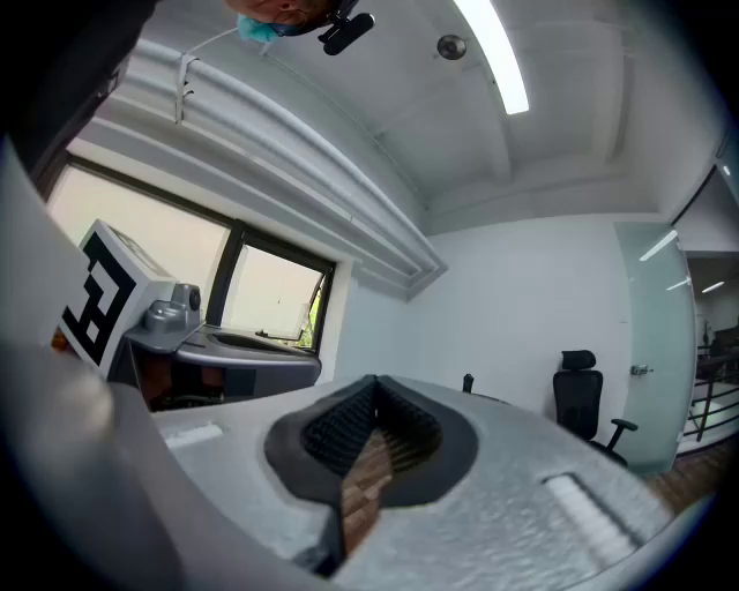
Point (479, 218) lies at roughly 2.04 m from the camera.
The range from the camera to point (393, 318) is 2.11 m.
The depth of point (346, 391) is 0.08 m.
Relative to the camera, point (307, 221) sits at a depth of 1.30 m.
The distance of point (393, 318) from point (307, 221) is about 1.43 m.
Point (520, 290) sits 1.48 m from the camera.
